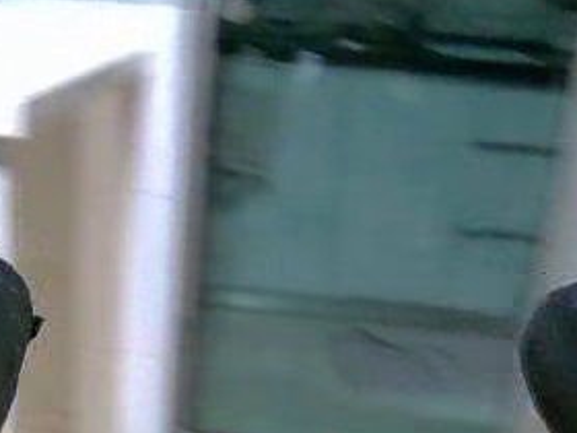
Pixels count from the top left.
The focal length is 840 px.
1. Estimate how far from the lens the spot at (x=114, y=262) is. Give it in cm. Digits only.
110.1
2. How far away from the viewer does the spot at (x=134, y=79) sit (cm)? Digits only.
105.5
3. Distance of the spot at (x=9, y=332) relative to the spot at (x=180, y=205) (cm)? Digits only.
108.9
